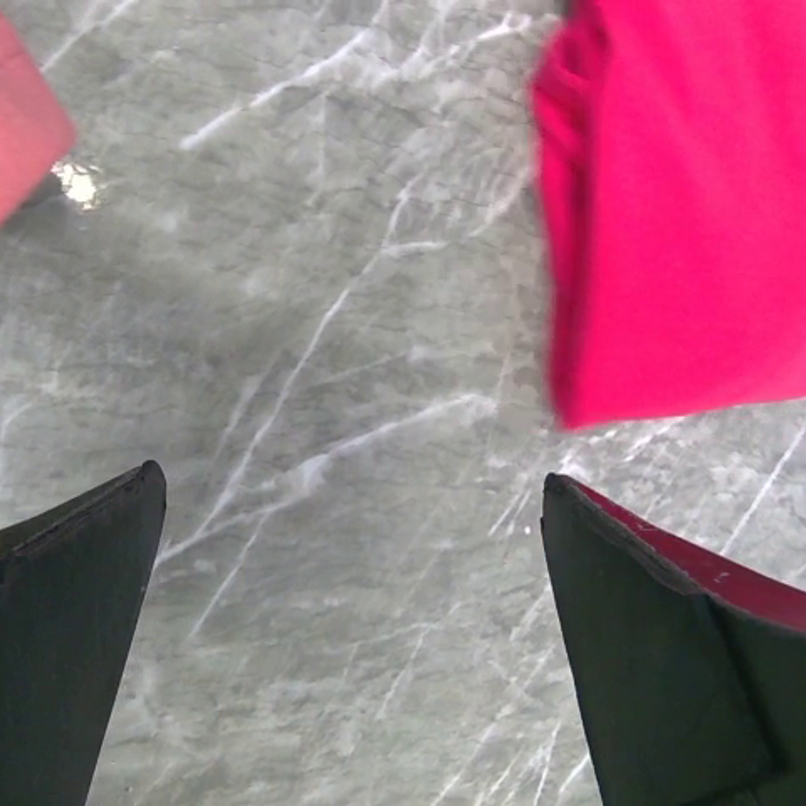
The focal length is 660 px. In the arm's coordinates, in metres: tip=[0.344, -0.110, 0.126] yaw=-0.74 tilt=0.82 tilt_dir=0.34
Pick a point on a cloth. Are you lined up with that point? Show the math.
Cloth: at (727, 141)
Where the gripper would land if it went straight down: (227, 404)
Gap right in the picture ≈ 0.222 m
Gap up in the picture ≈ 0.112 m
Picture right, in the arm's axes = (cos(yaw), sin(yaw)) = (cos(-0.74), sin(-0.74)) = (0.738, -0.674)
Picture up, in the arm's axes = (-sin(yaw), cos(yaw)) = (0.674, 0.738)
Move = gap right * picture right + gap up * picture up = 0.222 * (0.738, -0.674) + 0.112 * (0.674, 0.738) = (0.239, -0.067) m
Target = tip + move = (0.344, -0.110) + (0.239, -0.067) = (0.583, -0.177) m
Length of the move = sqrt(0.239^2 + (-0.067)^2) = 0.248 m
Lined up (within 0.02 m)? 0.248 >= 0.02, so no
